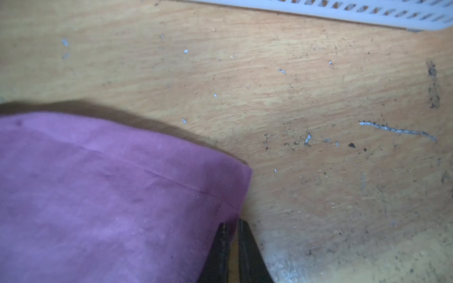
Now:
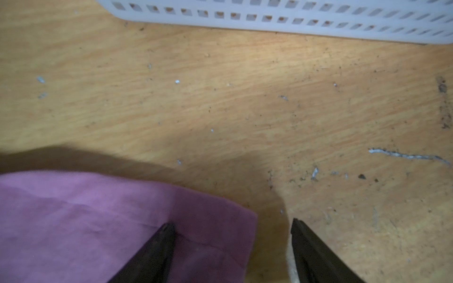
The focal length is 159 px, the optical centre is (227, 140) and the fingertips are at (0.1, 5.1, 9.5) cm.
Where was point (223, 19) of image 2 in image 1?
out of view
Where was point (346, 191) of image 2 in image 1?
[336, 157]
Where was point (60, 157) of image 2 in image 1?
[79, 109]
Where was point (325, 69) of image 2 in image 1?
[321, 49]
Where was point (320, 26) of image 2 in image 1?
[317, 6]
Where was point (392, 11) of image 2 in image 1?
out of view
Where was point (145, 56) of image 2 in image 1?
[158, 28]
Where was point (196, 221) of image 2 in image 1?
[197, 172]
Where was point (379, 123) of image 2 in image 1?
[370, 99]
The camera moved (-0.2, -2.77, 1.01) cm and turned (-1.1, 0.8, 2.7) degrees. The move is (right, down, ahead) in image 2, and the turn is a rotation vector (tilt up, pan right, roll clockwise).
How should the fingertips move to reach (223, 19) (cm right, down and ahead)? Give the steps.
In image 1: out of view, so can't triangulate
Depth ≈ 11.2 cm
Right of the camera ≈ -0.3 cm
Down from the camera ≈ -8.0 cm
Offset = (right, down, depth) - fingertips = (-0.3, -8.0, 11.2) - (0.1, 5.1, 9.5) = (-0.4, -13.1, 1.7) cm
If I closed now, would that point be between the fingertips? no
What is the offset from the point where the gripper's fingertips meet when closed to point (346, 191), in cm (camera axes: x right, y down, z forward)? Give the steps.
In image 1: (336, 157)
Lens distortion: small
Without the rotation = (336, 157) rotated by (1.1, -0.8, -2.7) degrees = (333, 149)
Shift in y = 149 - 191 = -42 px
Pixels from centre = 149 - 140 = 9 px
Depth = (focal length × move down - pixels from centre × move ahead) / shift = (159 × (-2.77) - 9 × 1.01) / (-42) = (-440.43 - 9.09) / (-42) = -449.52 / (-42) = 10.7 cm
Right of the camera ≈ 8.0 cm
Down from the camera ≈ 3.2 cm
Offset = (right, down, depth) - fingertips = (8.0, 3.2, 10.7) - (0.1, 5.1, 9.5) = (7.9, -1.9, 1.2) cm
If I closed now, would that point be between the fingertips? no
